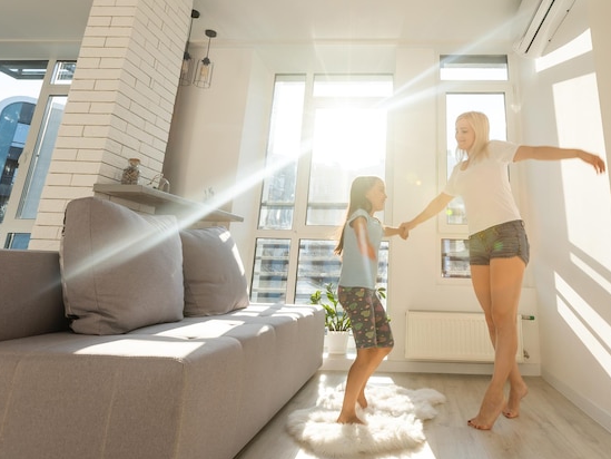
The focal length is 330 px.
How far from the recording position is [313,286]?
335 centimetres

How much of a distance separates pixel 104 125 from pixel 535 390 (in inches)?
138

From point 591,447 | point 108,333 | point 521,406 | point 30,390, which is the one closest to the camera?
point 30,390

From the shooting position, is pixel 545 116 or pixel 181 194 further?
pixel 181 194

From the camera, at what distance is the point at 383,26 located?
10.4 ft

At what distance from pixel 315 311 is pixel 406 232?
2.80 ft

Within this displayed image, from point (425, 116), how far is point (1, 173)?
15.7 feet

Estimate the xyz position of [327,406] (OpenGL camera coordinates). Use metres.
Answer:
(0.12, -0.93, -1.76)

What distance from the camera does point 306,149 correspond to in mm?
3642

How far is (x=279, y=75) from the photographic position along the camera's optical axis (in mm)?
3995

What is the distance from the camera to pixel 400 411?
1.70 m

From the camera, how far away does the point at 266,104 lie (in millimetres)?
3877

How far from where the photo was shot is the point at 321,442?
1322mm

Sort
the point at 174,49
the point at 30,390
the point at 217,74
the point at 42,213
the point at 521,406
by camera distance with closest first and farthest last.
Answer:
the point at 30,390, the point at 521,406, the point at 42,213, the point at 174,49, the point at 217,74

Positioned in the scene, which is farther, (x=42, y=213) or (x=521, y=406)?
(x=42, y=213)

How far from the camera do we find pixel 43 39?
154 inches

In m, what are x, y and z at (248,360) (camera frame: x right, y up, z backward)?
(-0.20, -0.46, -1.18)

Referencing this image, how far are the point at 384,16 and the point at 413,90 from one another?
712 mm

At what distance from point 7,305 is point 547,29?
3.51m

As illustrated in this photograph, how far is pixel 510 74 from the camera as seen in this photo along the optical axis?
3.29 metres

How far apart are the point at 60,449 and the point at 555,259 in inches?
112

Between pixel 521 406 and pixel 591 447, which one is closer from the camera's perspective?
pixel 591 447

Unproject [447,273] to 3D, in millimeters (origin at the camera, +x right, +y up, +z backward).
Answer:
(1273, -392, -2935)
